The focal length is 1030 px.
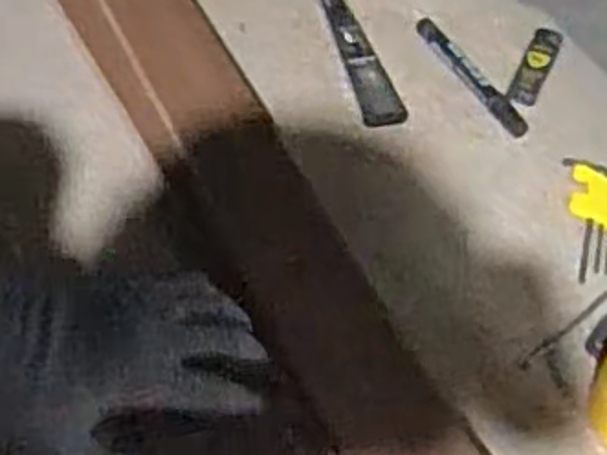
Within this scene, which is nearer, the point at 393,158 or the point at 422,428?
the point at 422,428

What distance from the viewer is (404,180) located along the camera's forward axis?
69.2cm

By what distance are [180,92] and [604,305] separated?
0.311 metres

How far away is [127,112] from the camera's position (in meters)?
0.703

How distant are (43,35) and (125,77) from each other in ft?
0.323

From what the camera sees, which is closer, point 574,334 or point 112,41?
point 574,334

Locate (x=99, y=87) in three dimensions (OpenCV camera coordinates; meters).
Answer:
(-0.143, -0.099, 0.727)

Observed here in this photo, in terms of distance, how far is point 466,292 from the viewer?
631mm

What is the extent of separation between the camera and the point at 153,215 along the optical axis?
0.643 meters

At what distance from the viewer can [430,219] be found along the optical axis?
66.7 centimetres

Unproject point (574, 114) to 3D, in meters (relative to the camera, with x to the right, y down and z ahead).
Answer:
(0.197, -0.082, 0.738)

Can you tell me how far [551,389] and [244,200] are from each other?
0.701 ft

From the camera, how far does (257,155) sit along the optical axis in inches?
24.88

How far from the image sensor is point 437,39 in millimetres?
785

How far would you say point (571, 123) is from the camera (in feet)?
2.398

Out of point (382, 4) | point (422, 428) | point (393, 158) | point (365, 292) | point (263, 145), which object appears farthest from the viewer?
point (382, 4)

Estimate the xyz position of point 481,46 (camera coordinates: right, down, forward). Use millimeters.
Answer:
(136, -138, 778)

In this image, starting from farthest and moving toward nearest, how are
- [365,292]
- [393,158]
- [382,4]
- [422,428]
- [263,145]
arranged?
[382,4], [393,158], [263,145], [365,292], [422,428]

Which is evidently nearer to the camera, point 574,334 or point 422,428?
point 422,428

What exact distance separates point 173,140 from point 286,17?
0.573 ft

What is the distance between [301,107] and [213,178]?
0.130 m

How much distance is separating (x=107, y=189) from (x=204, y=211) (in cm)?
8.5

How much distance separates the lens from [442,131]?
72.5 cm
